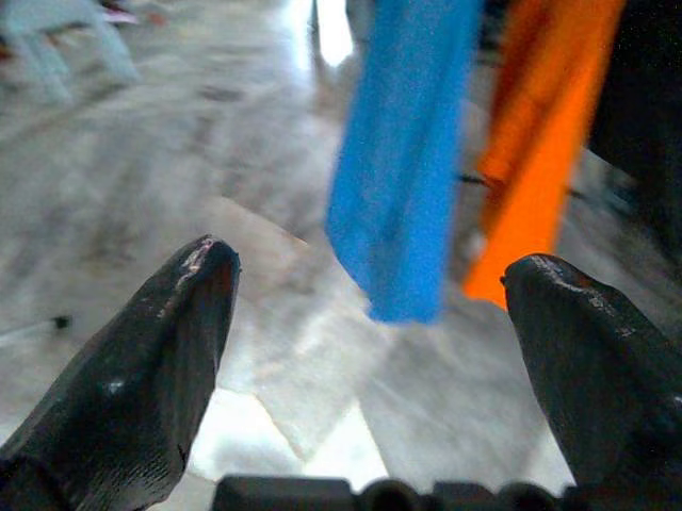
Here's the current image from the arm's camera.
Operator: Along the optical axis, what's the offset from the surface at (541, 281) to the surface at (497, 377) in cm? A rough figure will do. Answer in a sentence.
Robot: The depth offset of the surface at (497, 377) relative to the surface at (541, 281) is 72 cm.
Operator: Which one is deeper in the image, the surface at (485, 166) or the surface at (175, 294)? Answer in a sentence.
Robot: Checking the surface at (175, 294) against the surface at (485, 166), the farther from the camera turns out to be the surface at (485, 166).
Operator: For the surface at (425, 448) and the surface at (412, 348), whose distance to the camera is larger? Answer in a sentence.
Robot: Measured from the camera, the farther of the surface at (425, 448) and the surface at (412, 348) is the surface at (412, 348).
Operator: Report the depth value at the surface at (264, 348). [cm] A rough figure will do. Answer in a sentence.
Robot: The camera sees the surface at (264, 348) at a depth of 88 cm.
Operator: So how far is the surface at (485, 166) from the surface at (541, 281) in cm? A rough figure will do. Answer in a sentence.
Robot: The distance separating the surface at (485, 166) and the surface at (541, 281) is roughly 50 cm.
